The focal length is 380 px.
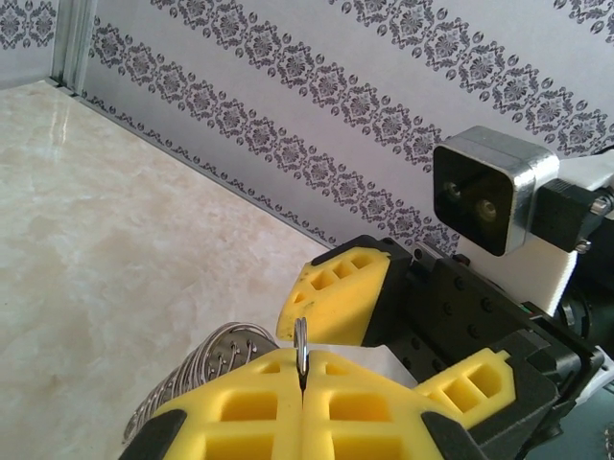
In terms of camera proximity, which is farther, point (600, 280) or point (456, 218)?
point (600, 280)

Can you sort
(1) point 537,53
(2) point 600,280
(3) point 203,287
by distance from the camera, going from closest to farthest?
1. (2) point 600,280
2. (3) point 203,287
3. (1) point 537,53

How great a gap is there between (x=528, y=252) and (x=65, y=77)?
76.9cm

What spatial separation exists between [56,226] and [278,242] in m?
0.291

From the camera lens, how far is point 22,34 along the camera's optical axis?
56.2 centimetres

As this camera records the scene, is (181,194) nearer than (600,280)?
No

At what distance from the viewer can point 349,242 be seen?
19.9 centimetres

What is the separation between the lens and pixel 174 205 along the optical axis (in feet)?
1.733

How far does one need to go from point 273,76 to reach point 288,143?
111 millimetres

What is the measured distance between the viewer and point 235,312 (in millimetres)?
440

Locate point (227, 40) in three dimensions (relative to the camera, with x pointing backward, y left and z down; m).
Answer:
(-0.592, 0.115, -0.304)

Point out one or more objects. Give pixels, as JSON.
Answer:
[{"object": "thin ring", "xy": [301, 343]}]

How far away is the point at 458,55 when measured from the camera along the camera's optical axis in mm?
531

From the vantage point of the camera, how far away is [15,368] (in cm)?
29.4

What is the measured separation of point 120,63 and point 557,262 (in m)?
0.721

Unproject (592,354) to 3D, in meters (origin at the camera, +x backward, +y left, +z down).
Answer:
(-0.141, -0.110, 0.046)

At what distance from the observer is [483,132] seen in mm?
153

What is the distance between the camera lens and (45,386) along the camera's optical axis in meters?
0.295
